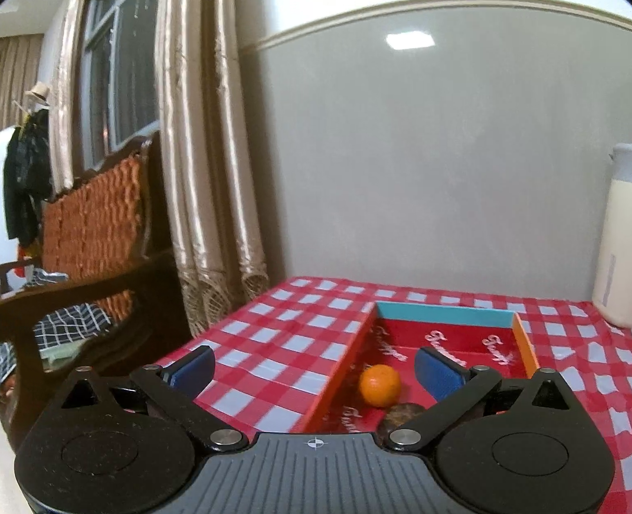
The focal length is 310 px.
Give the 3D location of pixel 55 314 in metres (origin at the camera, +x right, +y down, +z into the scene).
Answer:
(-0.882, 0.176, 0.741)

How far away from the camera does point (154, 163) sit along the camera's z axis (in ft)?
2.174

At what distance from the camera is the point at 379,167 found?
0.539m

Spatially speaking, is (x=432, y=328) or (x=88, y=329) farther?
(x=88, y=329)

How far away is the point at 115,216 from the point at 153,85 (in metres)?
0.775

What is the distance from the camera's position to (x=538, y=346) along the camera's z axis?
0.953ft

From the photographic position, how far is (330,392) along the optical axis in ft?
0.701

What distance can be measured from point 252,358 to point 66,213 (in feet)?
4.528

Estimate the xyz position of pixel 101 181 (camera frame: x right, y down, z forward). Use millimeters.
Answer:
(-721, -265, 826)

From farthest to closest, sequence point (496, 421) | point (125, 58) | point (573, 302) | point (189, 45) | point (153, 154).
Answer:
point (125, 58) > point (153, 154) > point (189, 45) > point (573, 302) > point (496, 421)

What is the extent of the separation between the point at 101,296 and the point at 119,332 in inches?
5.73

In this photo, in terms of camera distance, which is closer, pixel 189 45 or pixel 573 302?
pixel 573 302

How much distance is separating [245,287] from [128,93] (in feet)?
3.983

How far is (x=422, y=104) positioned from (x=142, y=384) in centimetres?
55.1

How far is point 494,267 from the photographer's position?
476 millimetres

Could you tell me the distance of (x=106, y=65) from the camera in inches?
50.14

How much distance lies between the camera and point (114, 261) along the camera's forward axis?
28.69 inches

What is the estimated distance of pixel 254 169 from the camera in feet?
2.212

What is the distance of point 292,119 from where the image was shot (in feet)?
1.955

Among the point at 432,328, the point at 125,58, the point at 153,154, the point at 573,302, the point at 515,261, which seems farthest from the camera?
the point at 125,58

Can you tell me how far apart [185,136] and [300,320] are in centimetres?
42.6

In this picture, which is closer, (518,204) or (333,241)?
(518,204)

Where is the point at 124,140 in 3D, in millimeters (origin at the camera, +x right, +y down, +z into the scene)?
(-871, -546, 1126)
